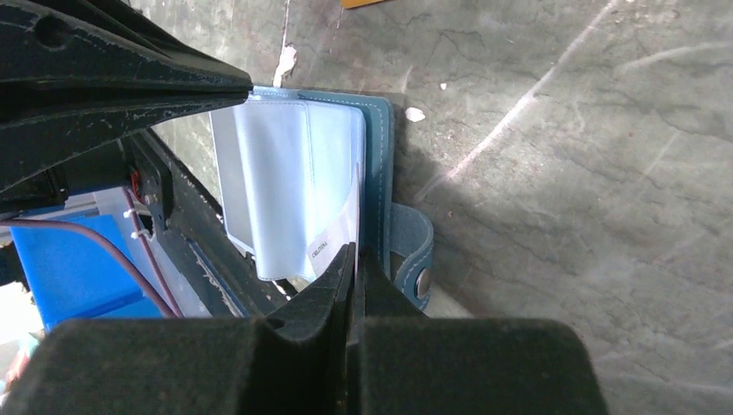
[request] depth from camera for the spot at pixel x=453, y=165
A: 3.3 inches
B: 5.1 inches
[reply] B
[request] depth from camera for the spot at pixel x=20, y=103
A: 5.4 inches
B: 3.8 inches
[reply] B
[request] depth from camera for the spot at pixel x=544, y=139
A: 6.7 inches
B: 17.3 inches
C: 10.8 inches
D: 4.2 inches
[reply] D
